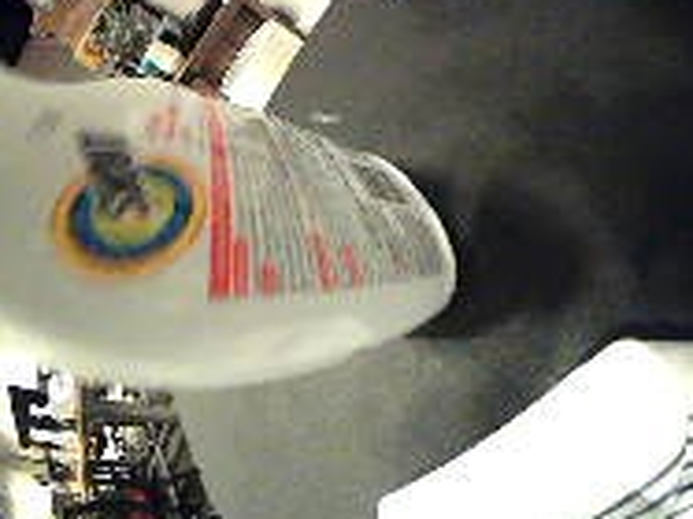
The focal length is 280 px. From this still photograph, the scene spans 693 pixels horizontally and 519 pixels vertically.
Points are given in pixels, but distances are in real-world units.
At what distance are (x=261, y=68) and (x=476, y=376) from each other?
817 millimetres

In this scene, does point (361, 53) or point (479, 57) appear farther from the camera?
point (361, 53)

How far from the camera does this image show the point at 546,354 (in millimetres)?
103

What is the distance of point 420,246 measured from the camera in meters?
0.107

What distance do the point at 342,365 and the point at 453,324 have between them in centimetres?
7.2

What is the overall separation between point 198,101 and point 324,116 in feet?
0.658

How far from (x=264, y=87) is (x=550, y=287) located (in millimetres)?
813

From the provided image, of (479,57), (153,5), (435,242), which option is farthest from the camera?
(153,5)

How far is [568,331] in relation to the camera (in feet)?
0.324

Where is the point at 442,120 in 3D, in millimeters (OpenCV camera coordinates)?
(62, -85, 156)

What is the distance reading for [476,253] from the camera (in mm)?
132

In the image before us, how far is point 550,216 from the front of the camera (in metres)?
0.111

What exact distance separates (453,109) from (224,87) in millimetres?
852

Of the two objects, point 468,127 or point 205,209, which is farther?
point 468,127

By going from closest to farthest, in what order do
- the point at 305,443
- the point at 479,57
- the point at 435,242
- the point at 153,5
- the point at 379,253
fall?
the point at 379,253 < the point at 435,242 < the point at 479,57 < the point at 305,443 < the point at 153,5

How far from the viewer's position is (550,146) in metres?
0.113

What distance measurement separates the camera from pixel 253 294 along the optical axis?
0.183ft

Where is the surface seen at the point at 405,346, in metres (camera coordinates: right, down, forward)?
(0.031, 0.047, 0.146)

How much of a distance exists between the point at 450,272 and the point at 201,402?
0.287m

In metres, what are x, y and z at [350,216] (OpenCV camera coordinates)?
(0.001, -0.013, 0.085)

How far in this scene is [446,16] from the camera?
165mm

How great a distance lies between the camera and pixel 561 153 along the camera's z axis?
0.109 m

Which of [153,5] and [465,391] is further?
[153,5]
